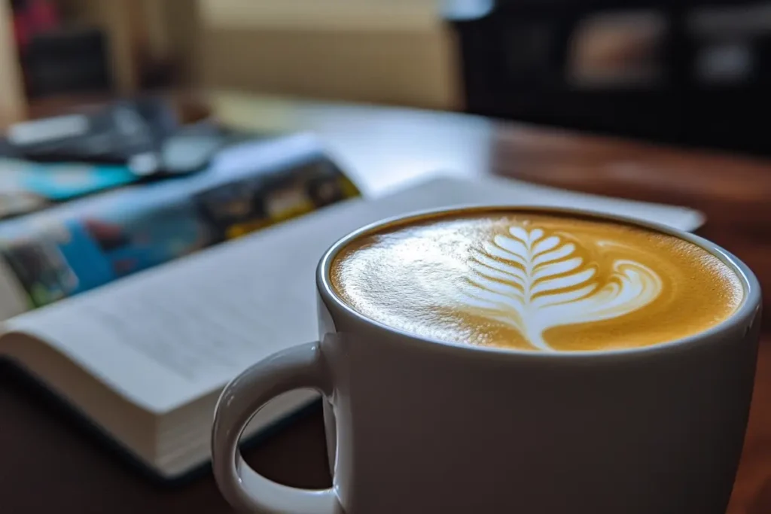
- Any idea how far the spot at (575,225) is from the espresso drink seen at (534,281)? Use a full sentence.
- Measured point to point, the spot at (575,225) and the espresso drink seen at (534,281) are 1.7 inches apart.
- Depth estimate for the espresso drink seen at (534,281), please. Use a full sentence.
- The distance from the camera to the espresso drink seen at (534,281) is 10.2 inches.
- In this picture, how far from the camera is the spot at (113,435)? Use a full sentence.
- From the lens, the spot at (113,435) is about 11.6 inches away.
- What depth would a depth sensor at the camera report for the spot at (606,394)? Use a full sentence.
- The depth of the spot at (606,394) is 8.6 inches.
